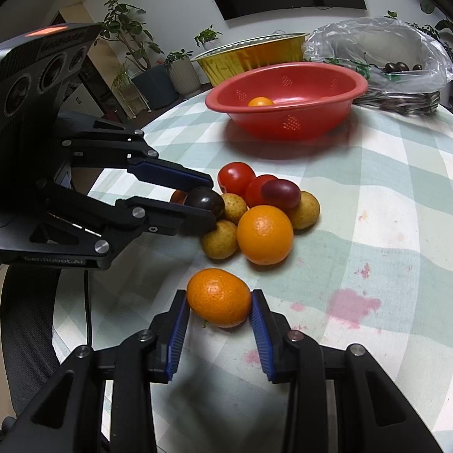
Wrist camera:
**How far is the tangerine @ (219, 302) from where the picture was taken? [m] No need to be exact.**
0.10 metres.

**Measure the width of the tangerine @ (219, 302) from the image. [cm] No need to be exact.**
4 centimetres.

